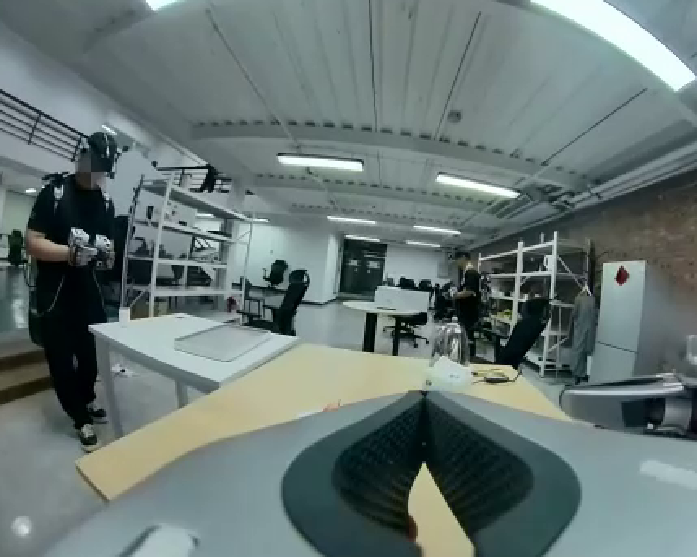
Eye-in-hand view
real distance point (294, 220) to point (395, 361): 16.9 ft
real distance point (298, 203) to point (309, 109): 9.8 ft
real distance point (632, 234) to point (389, 280): 14.6 ft
larger camera distance point (395, 361) or point (389, 280): point (389, 280)
